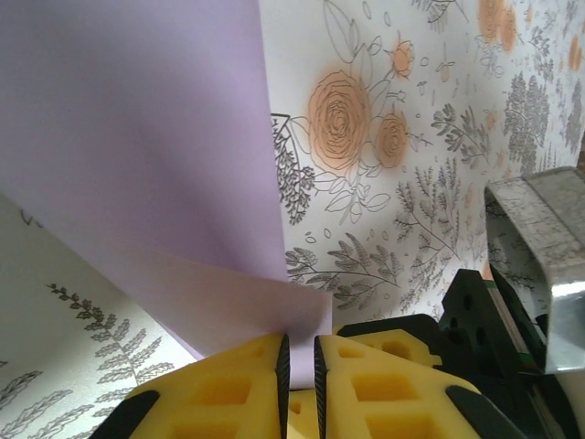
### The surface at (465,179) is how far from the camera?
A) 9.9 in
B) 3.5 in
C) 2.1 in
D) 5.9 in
A

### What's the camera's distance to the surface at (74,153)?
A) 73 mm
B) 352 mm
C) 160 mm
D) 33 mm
A

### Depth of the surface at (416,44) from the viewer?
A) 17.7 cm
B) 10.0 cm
A

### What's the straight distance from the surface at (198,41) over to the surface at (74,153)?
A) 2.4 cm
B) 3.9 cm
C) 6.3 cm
B

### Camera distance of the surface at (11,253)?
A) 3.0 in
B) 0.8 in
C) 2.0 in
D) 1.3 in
A

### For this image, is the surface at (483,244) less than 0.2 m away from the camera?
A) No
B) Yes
A

